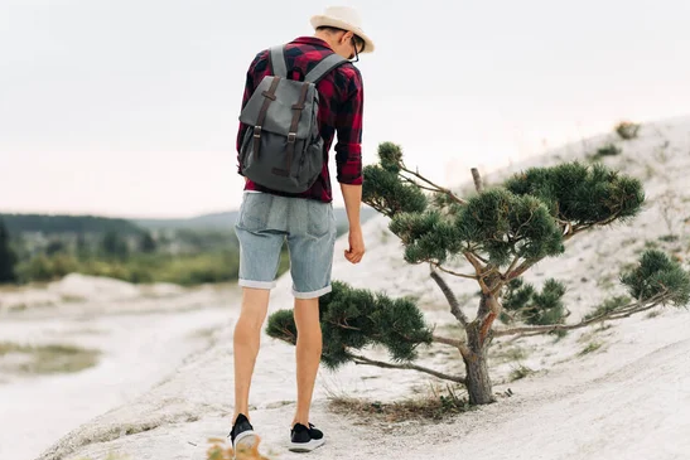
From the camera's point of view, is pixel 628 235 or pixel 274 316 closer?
pixel 274 316

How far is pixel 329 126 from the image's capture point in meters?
3.33

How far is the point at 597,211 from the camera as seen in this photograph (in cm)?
402

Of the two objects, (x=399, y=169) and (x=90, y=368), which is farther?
(x=90, y=368)

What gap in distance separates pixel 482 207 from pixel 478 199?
0.14ft

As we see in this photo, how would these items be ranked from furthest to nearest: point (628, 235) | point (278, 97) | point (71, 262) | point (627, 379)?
point (71, 262) > point (628, 235) > point (627, 379) > point (278, 97)

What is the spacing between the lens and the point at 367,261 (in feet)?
33.5

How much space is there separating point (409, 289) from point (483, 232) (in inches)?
215

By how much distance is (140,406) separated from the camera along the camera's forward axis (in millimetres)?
5360

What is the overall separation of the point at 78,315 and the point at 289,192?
13.2 m

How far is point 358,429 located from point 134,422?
55.2 inches

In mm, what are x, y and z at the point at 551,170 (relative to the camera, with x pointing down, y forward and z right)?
(-316, 4143, 1102)

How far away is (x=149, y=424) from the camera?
15.0ft

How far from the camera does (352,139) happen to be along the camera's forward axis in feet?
10.9

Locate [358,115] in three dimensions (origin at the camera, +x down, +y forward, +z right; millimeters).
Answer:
(-491, 3327, 59)

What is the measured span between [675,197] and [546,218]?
20.4 ft

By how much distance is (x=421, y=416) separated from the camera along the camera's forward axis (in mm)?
4370

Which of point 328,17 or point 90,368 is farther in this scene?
point 90,368

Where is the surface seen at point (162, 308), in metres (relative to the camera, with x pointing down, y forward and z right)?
(1.74, 17.39, -4.08)

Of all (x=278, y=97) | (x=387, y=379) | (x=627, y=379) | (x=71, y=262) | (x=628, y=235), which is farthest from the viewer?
(x=71, y=262)

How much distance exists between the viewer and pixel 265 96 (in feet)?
10.4

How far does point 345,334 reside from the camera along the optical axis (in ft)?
13.9

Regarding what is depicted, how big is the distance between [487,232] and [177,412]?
2453 mm
